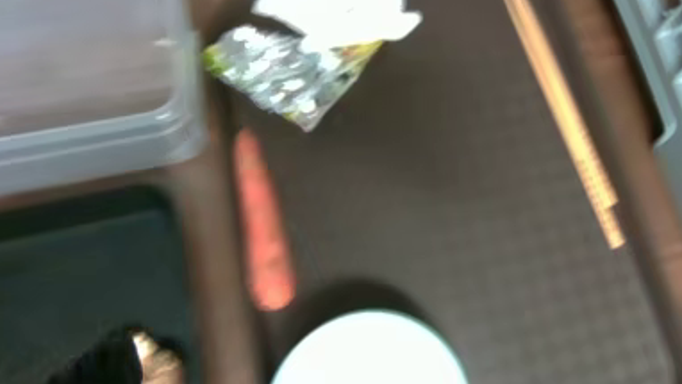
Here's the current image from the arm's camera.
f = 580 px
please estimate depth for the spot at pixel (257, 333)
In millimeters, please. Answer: 414 millimeters
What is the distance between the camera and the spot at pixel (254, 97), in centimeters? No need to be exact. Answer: 45 centimeters
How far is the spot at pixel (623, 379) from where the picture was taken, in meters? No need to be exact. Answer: 0.40 meters
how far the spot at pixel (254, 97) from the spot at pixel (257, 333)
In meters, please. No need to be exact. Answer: 0.17 meters
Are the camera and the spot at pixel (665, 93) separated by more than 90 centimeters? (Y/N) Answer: N
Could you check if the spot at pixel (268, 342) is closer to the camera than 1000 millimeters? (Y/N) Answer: Y
